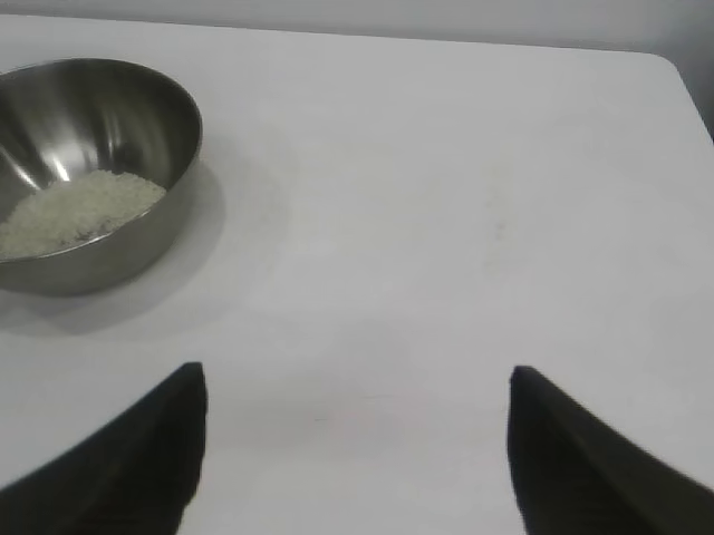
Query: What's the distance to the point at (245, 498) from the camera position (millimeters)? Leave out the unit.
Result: 316
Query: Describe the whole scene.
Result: A shiny metal bowl holding white grains that look like rice sits at the left side of a plain, pale table. The rest of the tabletop is empty. Two dark, blurry gripper fingers show at the bottom corners.
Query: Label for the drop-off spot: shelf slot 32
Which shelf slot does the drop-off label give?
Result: Slot 32
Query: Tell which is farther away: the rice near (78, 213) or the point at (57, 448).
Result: rice near (78, 213)
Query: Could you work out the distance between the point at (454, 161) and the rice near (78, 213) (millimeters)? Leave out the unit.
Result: 315
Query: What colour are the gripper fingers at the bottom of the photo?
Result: Black or dark grey
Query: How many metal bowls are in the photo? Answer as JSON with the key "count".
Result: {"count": 1}
